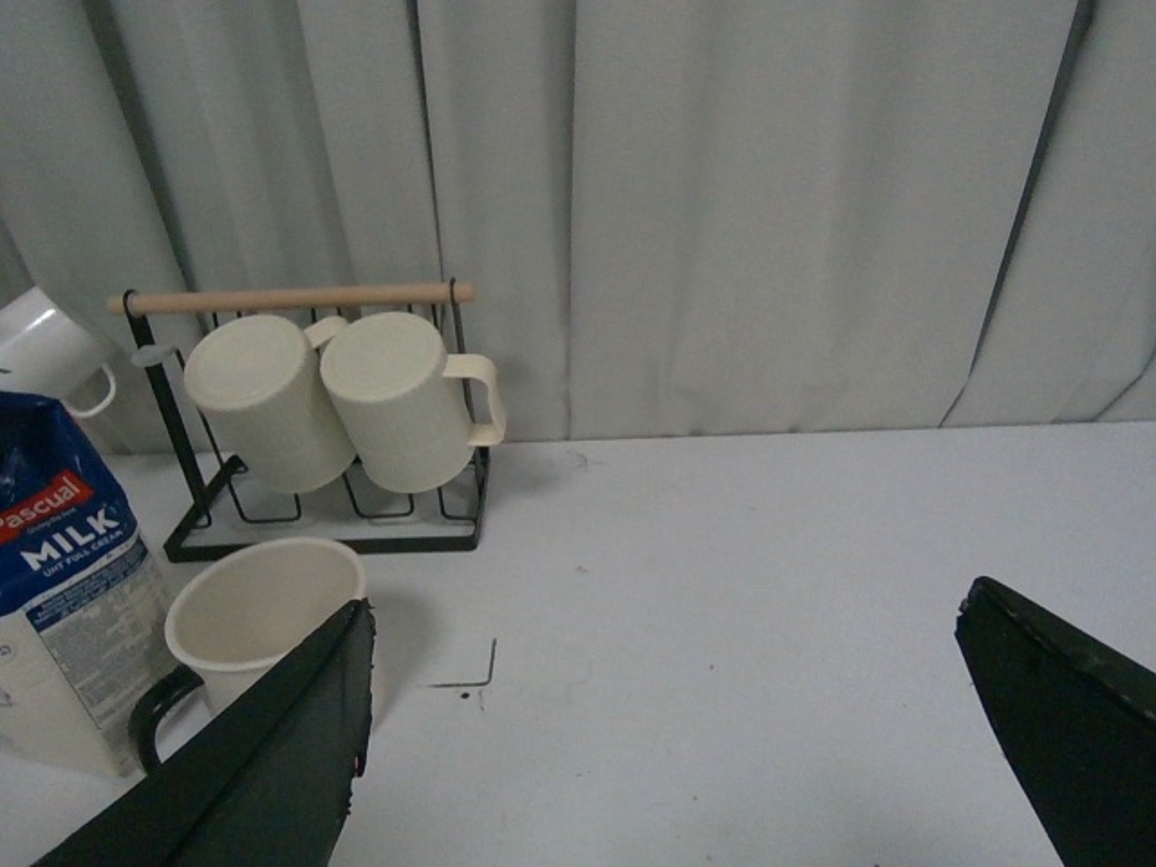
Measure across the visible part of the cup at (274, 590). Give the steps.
True size ≈ 9.1 cm
Edges: (183, 663), (336, 542)
Size in pixels = sqrt((336 - 183)^2 + (663 - 542)^2) = 195 px
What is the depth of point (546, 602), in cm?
47.8
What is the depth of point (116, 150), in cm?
48.4
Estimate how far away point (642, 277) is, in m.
0.545
